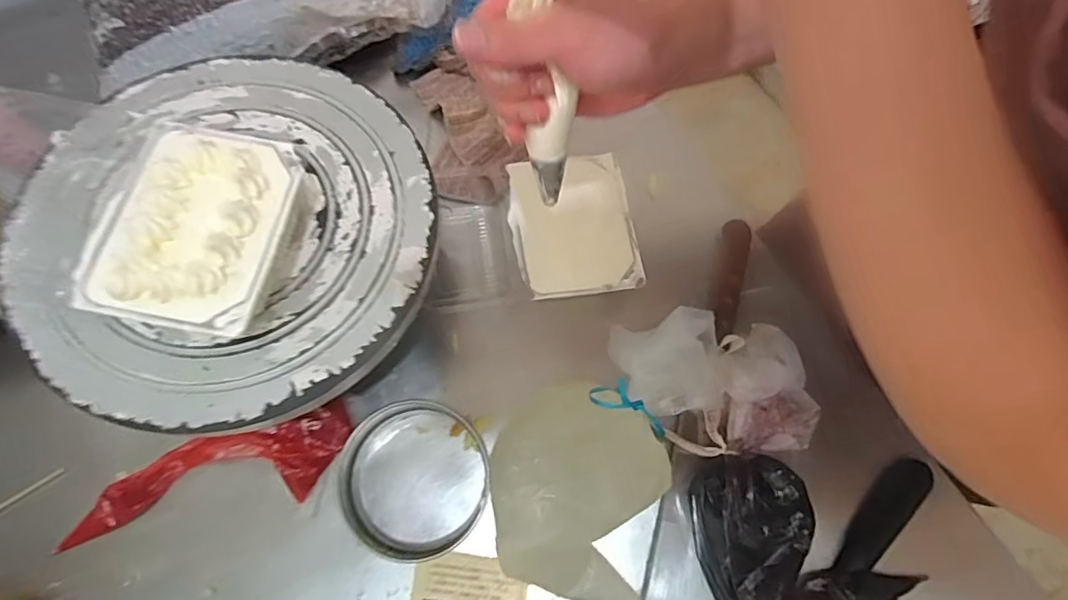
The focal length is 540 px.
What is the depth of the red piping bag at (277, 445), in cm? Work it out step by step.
Opposite edges: (80, 521), (342, 449)
Real size ≈ 21.4 cm
Size in the image = √((342 − 80)² + (521 − 449)²) = 272 px
Depth = focal length × real size / size in the image = 540 × 21.4 / 272 = 42.5 cm
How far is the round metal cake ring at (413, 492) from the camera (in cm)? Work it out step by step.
Opposite edges: (413, 399), (413, 563)
Real size ≈ 12.9 cm
Size in the image = 563 − 399 = 164 px
Depth = focal length × real size / size in the image = 540 × 12.9 / 164 = 42.5 cm
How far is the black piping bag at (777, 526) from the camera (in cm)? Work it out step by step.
Opposite edges: (688, 489), (932, 489)
Real size ≈ 18.5 cm
Size in the image = 932 − 688 = 244 px
Depth = focal length × real size / size in the image = 540 × 18.5 / 244 = 40.9 cm
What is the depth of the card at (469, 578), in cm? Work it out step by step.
Opposite edges: (413, 584), (527, 585)
Real size ≈ 8.8 cm
Size in the image = √((527 − 413)² + (585 − 584)²) = 114 px
Depth = focal length × real size / size in the image = 540 × 8.8 / 114 = 41.7 cm
